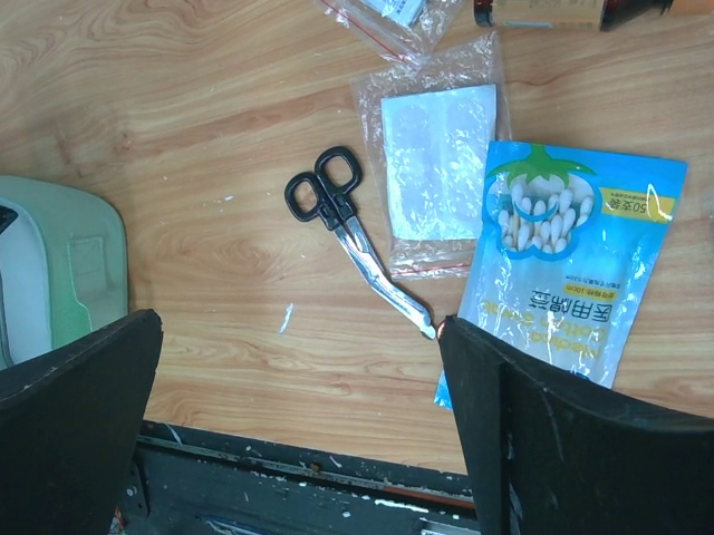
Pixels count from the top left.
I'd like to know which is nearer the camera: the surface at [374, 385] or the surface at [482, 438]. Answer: the surface at [482, 438]
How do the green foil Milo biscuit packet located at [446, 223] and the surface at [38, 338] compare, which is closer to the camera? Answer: not in frame
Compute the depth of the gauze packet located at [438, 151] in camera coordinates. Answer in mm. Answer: approx. 291 mm
